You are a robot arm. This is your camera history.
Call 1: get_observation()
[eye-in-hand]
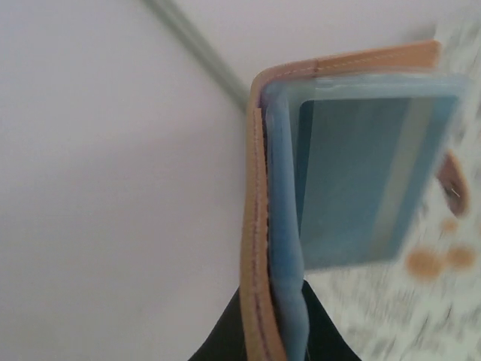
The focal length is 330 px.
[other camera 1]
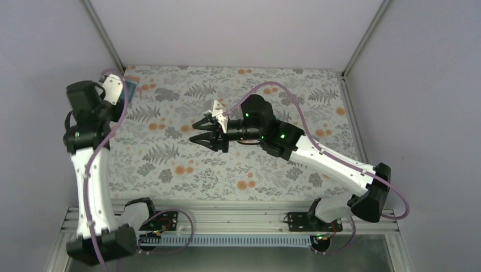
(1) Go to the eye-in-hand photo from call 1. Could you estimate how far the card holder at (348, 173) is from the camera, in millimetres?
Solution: 122 mm.
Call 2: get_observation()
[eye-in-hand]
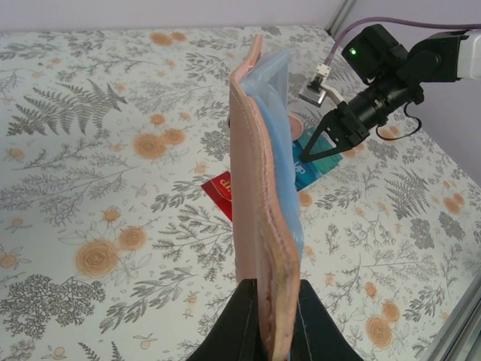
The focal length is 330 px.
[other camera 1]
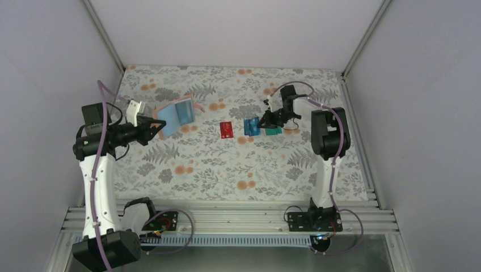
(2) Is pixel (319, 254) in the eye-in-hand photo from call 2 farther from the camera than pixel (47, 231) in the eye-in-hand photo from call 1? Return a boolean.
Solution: True
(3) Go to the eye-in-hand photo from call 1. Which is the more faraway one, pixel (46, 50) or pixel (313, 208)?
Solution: Pixel (46, 50).
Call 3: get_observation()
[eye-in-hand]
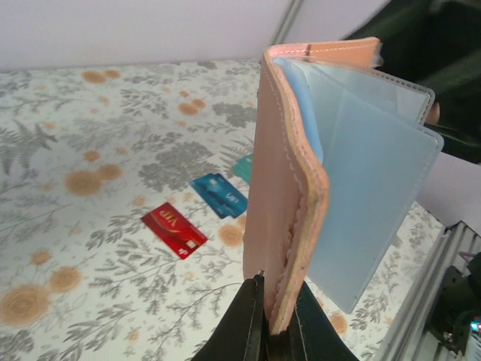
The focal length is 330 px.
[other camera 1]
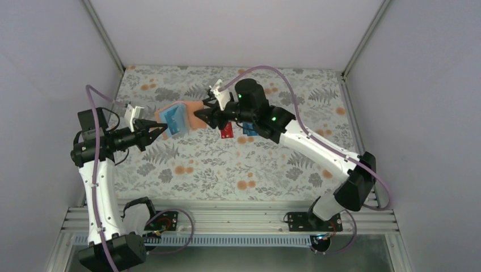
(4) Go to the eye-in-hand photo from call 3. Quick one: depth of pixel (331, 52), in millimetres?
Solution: 127 mm.
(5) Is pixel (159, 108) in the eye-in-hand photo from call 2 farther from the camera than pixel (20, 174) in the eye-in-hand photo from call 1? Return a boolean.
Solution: True
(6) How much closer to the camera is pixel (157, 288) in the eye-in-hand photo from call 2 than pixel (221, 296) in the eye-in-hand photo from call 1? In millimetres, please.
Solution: 65 mm.
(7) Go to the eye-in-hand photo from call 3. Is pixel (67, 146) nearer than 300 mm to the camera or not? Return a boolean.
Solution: False
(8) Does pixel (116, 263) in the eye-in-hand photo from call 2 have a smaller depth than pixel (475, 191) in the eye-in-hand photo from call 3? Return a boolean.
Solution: True
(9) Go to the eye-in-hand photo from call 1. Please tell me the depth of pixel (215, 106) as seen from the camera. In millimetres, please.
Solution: 569 mm.
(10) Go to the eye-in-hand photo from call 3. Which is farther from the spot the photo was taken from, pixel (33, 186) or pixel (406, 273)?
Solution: Pixel (406, 273).
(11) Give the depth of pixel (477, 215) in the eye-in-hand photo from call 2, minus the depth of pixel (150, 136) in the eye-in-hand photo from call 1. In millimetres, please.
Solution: 228 mm.
